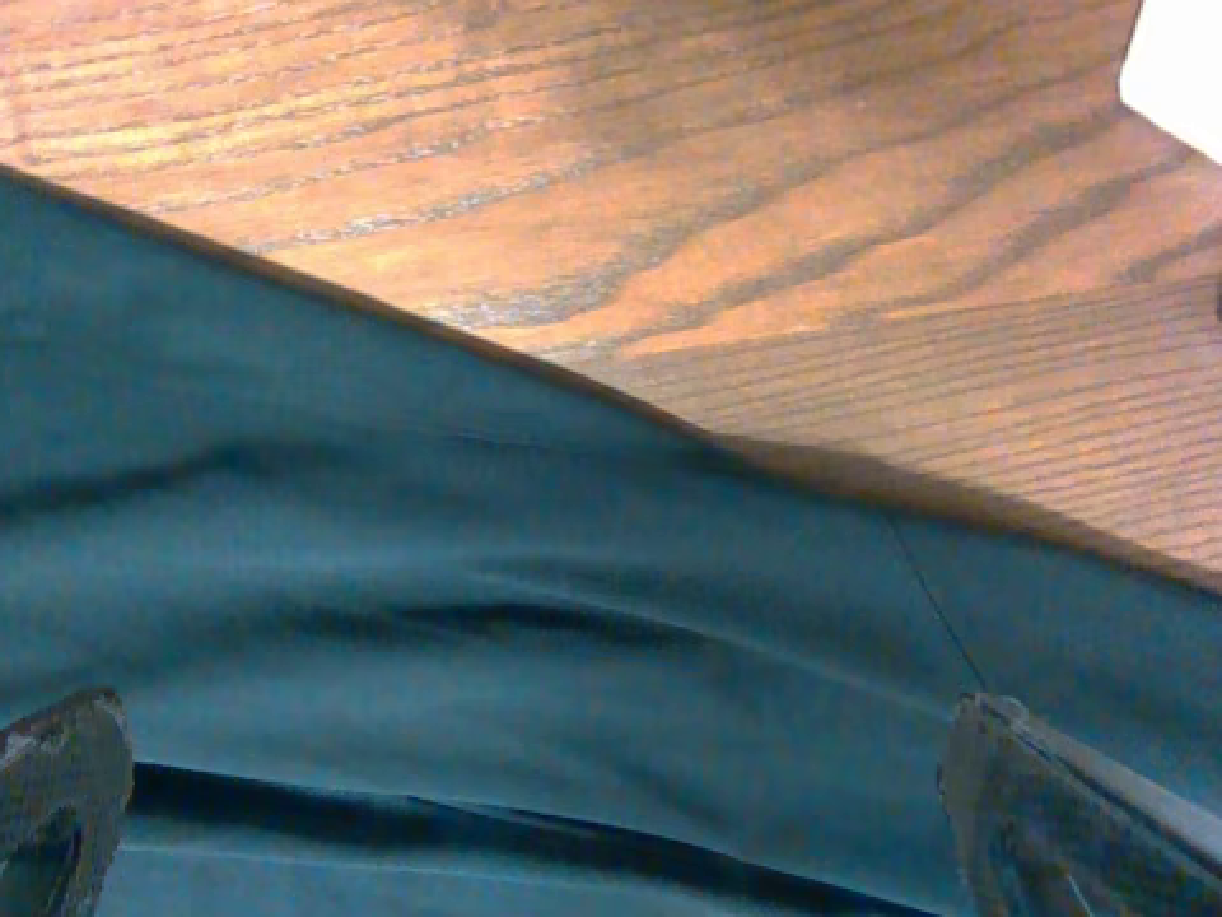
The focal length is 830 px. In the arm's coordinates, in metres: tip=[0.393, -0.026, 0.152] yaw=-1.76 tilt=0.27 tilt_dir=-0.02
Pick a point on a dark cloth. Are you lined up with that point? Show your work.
Dark cloth: at (535, 671)
Where the gripper would land: (559, 483)
Error right in the picture ≈ -0.008 m
Error up in the picture ≈ -0.062 m
Picture right, in the arm's axes = (cos(yaw), sin(yaw)) = (cos(-1.76), sin(-1.76)) = (-0.188, -0.982)
Picture up, in the arm's axes = (-sin(yaw), cos(yaw)) = (0.982, -0.188)
Move = error right × picture right + error up × picture up = -0.008 × (-0.188, -0.982) + (-0.062) × (0.982, -0.188) = (-0.059, 0.020) m
Goal = tip + move = (0.393, -0.026) + (-0.059, 0.020) = (0.334, -0.006) m
Distance to move = √((-0.059)² + 0.020²) = 0.062 m
Lined up (within 0.02 m)? 0.062 ≥ 0.02, so no
